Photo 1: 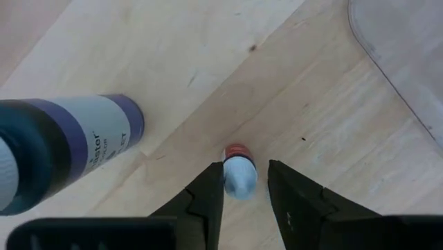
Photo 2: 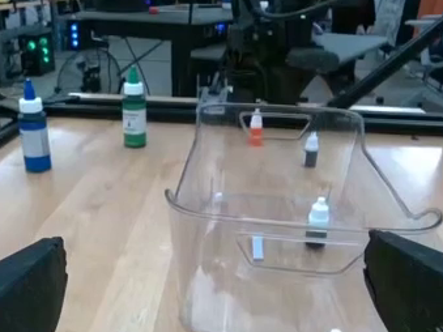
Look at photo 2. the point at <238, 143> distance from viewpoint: 0.47 meters
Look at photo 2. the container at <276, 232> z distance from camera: 0.26 meters
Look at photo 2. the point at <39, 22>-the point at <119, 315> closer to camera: the point at <119, 315>
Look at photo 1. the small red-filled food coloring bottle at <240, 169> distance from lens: 0.10 meters
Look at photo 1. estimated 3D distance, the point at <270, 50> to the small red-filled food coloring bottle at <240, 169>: 0.07 meters
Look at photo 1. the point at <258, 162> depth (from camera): 0.14 meters
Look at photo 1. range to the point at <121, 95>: 0.13 meters
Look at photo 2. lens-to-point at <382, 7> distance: 4.60 meters
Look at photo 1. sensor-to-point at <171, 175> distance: 0.14 meters
